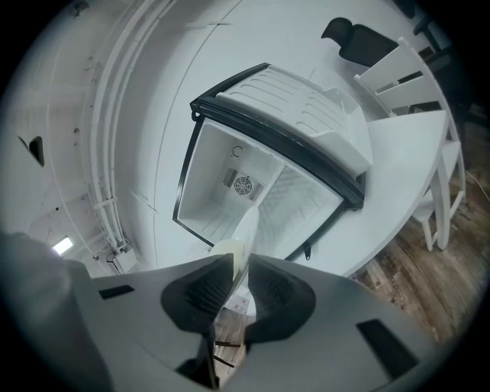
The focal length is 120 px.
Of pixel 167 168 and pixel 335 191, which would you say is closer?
pixel 335 191

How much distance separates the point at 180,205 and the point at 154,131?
50.48 inches

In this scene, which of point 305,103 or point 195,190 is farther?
point 195,190

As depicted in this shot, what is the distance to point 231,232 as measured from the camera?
491 millimetres

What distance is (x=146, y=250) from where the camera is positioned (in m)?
2.114

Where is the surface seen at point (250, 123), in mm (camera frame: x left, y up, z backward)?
(-18, 145, -208)

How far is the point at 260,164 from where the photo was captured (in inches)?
18.61

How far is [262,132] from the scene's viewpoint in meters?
0.212

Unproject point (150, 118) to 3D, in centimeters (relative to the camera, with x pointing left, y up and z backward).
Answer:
(107.0, 91.5, -98.9)

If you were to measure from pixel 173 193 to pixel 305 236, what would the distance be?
4.556 ft

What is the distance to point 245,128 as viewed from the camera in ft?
0.731

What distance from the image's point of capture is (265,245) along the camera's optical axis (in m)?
0.528

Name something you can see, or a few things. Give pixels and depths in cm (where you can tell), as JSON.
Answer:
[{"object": "plate", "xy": [240, 239]}, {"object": "fridge door", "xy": [302, 115], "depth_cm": 24.4}]

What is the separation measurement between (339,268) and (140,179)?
208.9 centimetres

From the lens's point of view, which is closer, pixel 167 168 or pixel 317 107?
pixel 317 107

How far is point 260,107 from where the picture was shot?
207mm

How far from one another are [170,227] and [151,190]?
1.883 ft

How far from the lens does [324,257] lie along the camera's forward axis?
24.9 centimetres
